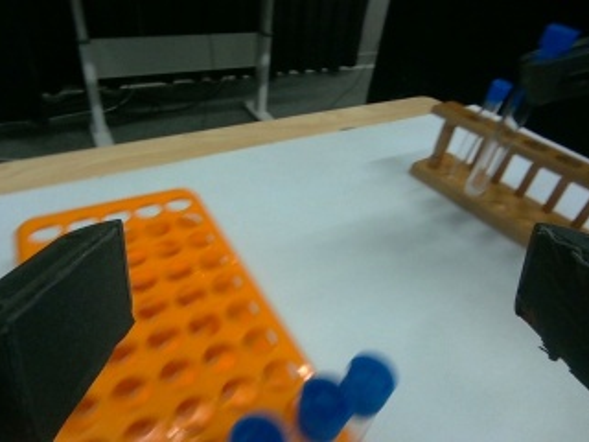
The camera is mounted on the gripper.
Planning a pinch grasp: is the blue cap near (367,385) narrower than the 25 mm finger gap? Yes.
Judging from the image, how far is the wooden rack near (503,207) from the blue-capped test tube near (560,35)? 217 mm.
